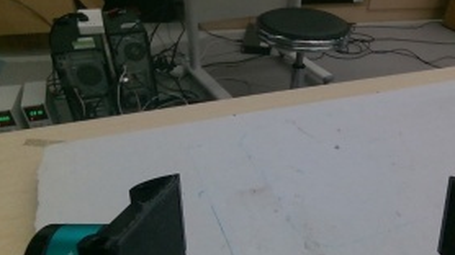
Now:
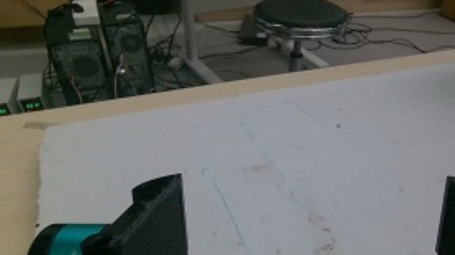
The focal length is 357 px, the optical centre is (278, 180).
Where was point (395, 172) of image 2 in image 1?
[393, 196]
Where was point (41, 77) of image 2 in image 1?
[45, 84]
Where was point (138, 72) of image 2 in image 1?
[141, 80]
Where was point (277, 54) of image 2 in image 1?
[280, 63]
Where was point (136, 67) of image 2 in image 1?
[139, 76]
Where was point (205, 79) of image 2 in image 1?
[208, 88]
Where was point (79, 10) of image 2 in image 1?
[84, 19]
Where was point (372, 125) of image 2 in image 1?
[371, 146]
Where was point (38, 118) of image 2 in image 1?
[39, 135]
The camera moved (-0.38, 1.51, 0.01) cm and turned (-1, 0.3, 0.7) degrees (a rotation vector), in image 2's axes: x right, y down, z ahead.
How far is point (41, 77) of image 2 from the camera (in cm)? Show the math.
Same point in image 1: (45, 84)
Lens distortion: small
With the camera's turn undone = (45, 84) rotated by (1, -0.3, -0.7) degrees = (40, 80)
Disparity in y = 80 - 77 = 3 px, too small to triangulate
Estimated depth ≈ 141.6 cm
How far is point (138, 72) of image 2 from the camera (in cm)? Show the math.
Same point in image 1: (141, 80)
Lens distortion: small
With the camera's turn undone = (141, 80) rotated by (1, -0.3, -0.7) degrees = (137, 75)
Disparity in y = 75 - 72 = 3 px, too small to triangulate
Estimated depth ≈ 152.9 cm
